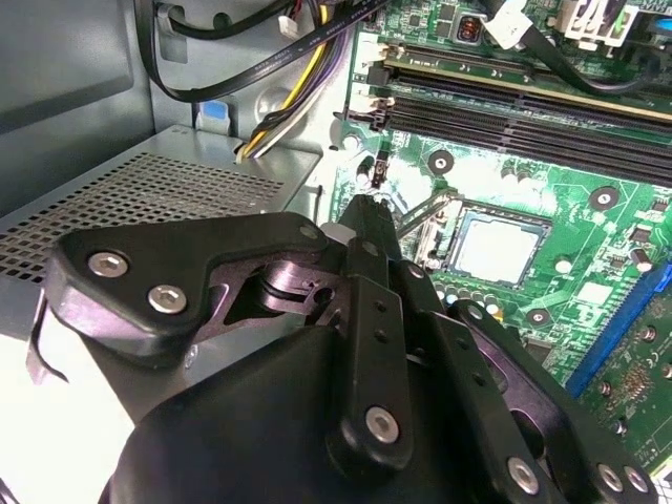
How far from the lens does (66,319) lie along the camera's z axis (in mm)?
67

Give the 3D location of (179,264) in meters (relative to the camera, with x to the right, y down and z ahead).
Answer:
(-0.030, 0.003, 0.079)

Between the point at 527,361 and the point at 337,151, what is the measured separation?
0.470 feet

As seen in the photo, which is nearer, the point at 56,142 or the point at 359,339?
the point at 359,339

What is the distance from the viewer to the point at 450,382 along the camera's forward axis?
0.082 metres

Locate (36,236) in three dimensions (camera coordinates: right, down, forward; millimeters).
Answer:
(-98, -4, 134)

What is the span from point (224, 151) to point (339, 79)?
0.218 feet

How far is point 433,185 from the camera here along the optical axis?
0.203 m

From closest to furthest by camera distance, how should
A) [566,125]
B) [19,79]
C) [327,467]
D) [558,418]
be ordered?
[327,467]
[558,418]
[19,79]
[566,125]

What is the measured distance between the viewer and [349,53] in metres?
0.186

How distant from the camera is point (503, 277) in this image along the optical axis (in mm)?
215

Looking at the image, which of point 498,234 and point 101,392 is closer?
point 101,392

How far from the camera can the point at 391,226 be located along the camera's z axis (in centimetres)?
15.3

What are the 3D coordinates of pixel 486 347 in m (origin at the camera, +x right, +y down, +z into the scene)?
(0.040, 0.026, 0.110)

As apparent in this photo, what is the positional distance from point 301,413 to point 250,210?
0.359 ft

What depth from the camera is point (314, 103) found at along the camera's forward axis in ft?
0.672

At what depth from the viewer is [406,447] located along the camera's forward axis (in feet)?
0.201

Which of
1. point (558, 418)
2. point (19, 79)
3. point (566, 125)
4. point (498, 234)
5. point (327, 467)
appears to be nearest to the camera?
point (327, 467)

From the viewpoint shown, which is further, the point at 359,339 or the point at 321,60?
the point at 321,60

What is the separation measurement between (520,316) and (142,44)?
0.221 meters

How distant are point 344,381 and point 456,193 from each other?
0.152m

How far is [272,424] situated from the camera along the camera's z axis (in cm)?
6.3
